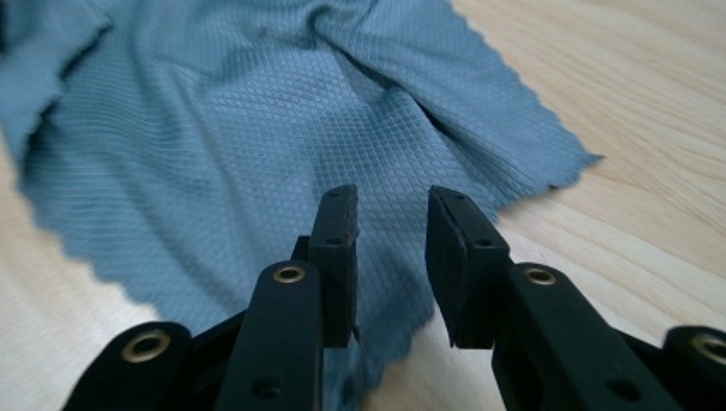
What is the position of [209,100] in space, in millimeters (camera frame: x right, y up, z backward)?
(-63, 43, -153)

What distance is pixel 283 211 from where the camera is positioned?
0.118 m

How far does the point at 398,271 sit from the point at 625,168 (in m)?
0.111

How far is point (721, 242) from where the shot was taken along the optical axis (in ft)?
0.449

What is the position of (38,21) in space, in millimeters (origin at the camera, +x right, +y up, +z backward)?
(-144, 82, -164)

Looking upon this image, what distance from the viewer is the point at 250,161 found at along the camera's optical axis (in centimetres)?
13.2

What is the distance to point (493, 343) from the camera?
7.5 cm

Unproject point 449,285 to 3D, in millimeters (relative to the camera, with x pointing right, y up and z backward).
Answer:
(19, -17, -80)

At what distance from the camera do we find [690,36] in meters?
0.186

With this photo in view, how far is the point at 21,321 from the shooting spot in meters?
0.115

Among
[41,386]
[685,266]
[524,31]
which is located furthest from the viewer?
[524,31]

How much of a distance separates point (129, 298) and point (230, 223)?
0.136 feet

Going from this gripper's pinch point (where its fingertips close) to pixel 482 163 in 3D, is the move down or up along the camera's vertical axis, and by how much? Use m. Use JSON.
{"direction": "up", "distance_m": 0.022}

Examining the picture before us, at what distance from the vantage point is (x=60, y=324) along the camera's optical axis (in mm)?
115

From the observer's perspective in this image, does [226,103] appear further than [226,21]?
No

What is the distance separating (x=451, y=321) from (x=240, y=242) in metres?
0.066

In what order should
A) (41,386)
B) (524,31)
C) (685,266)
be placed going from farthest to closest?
1. (524,31)
2. (685,266)
3. (41,386)

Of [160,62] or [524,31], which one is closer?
[160,62]

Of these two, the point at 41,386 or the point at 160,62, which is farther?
the point at 160,62

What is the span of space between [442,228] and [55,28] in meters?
0.193

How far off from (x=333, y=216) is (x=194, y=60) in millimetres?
125

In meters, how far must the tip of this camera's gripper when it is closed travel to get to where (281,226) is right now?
0.034

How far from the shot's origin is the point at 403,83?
0.158 m

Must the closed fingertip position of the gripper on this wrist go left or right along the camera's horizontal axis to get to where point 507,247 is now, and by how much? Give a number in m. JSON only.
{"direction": "right", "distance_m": 0.019}

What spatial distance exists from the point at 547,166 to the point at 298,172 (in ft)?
0.320

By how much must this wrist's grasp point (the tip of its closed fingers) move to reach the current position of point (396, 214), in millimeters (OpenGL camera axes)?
(2, 4, -3)

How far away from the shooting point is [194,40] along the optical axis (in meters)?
0.169
